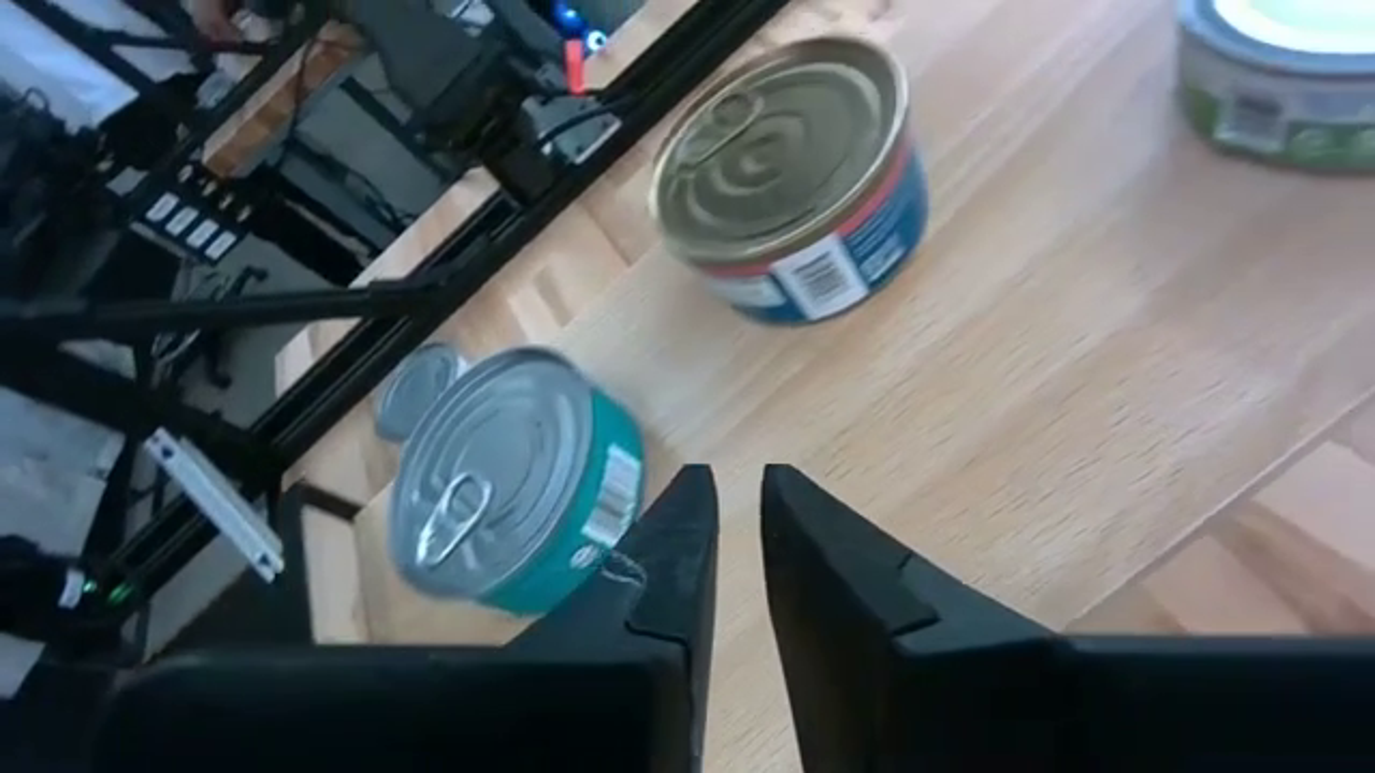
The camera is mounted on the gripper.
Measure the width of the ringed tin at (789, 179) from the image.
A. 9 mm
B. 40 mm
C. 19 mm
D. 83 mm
D.
